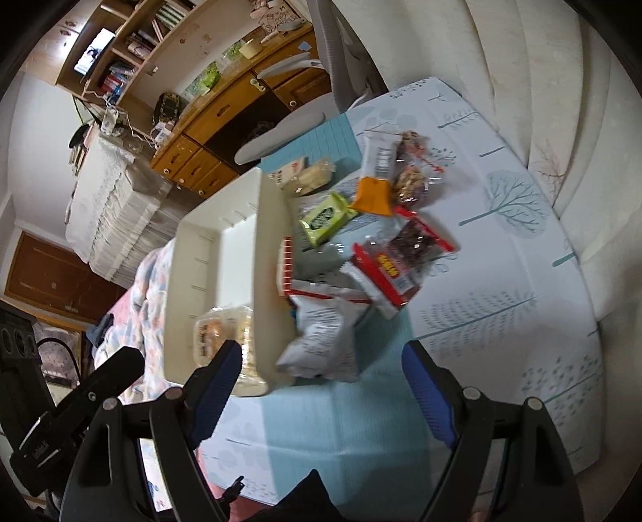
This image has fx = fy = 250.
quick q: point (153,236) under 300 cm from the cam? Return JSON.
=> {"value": true}
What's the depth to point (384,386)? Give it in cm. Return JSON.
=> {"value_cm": 24.8}
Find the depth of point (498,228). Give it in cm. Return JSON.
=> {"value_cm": 22.4}
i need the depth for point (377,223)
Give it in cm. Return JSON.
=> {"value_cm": 28.1}
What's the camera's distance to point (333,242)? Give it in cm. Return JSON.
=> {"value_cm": 30.9}
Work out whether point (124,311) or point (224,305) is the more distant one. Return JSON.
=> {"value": "point (124,311)"}
